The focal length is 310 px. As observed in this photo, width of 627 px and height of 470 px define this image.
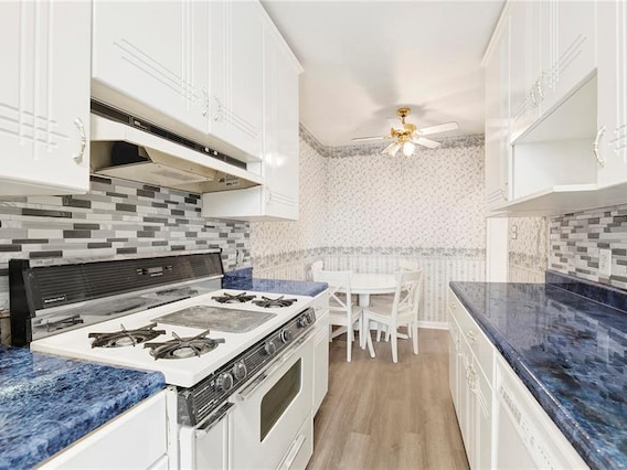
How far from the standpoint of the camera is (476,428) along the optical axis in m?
1.26

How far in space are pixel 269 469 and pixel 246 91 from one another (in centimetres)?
167

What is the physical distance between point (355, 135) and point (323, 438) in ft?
10.2

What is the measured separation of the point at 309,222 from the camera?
3746 millimetres

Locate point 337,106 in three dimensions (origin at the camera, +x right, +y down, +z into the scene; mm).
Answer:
(231, -1219, 2896)

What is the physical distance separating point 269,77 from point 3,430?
5.92 ft

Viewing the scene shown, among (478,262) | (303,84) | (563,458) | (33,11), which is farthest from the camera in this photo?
(478,262)

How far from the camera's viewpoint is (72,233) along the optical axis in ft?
3.78

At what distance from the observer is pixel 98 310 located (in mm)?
1162

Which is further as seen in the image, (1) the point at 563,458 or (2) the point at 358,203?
(2) the point at 358,203

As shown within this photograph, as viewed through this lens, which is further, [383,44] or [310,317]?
[383,44]

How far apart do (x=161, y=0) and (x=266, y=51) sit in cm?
77

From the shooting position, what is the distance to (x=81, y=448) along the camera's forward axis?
0.57 metres

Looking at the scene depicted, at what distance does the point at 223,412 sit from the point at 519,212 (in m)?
1.86

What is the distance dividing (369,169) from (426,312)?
6.65 ft

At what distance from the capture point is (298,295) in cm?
169

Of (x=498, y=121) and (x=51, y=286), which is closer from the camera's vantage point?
(x=51, y=286)

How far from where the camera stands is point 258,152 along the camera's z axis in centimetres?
170

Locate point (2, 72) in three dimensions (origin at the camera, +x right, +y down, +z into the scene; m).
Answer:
(-0.65, -0.34, 0.66)

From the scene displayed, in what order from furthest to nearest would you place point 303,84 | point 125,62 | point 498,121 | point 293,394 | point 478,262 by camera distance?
1. point 478,262
2. point 303,84
3. point 498,121
4. point 293,394
5. point 125,62

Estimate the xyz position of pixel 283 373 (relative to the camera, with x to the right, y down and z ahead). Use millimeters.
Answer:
(-120, 561, 1243)

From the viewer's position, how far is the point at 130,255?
1.37 meters

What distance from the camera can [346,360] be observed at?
292 centimetres
